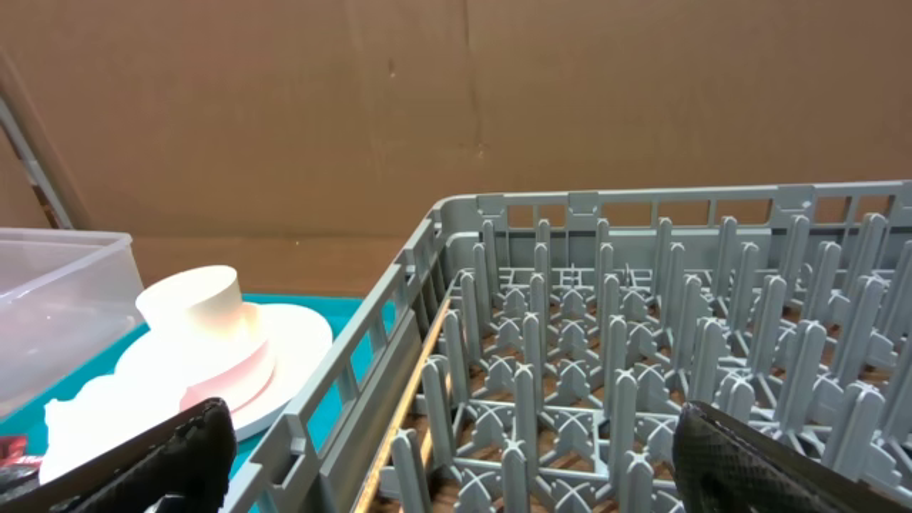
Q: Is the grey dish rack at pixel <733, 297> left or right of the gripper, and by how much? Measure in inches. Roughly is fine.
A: Roughly 9in right for the grey dish rack at pixel <733, 297>.
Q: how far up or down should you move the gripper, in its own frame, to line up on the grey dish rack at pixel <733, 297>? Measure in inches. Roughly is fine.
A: For the arm to point straight at the grey dish rack at pixel <733, 297>, its up/down shift in the tool frame is 5in down.
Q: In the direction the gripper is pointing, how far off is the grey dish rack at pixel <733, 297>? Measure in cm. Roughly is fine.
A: That'd be 26cm.
